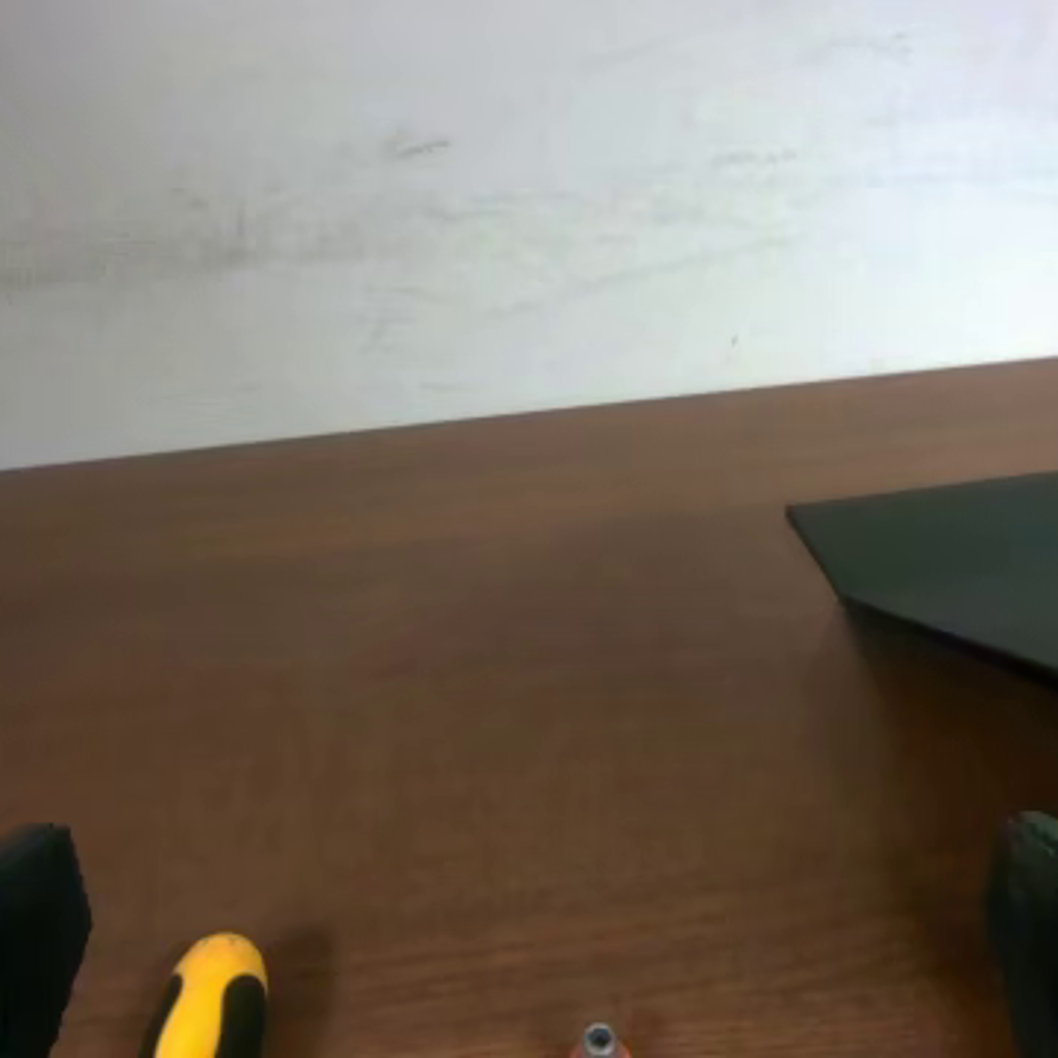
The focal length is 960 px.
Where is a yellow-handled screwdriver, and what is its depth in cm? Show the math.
Pixel: (221, 985)
Endpoints: (166, 996), (265, 996)
Size in the image = 265 - 166 = 99 px
Real size ~ 2.5 cm
Distance from the camera = focal length * real size / size in the image = 960 * 2.5 / 99 = 24.2 cm
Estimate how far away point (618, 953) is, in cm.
27.7
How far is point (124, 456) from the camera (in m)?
0.634
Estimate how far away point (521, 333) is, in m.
0.614
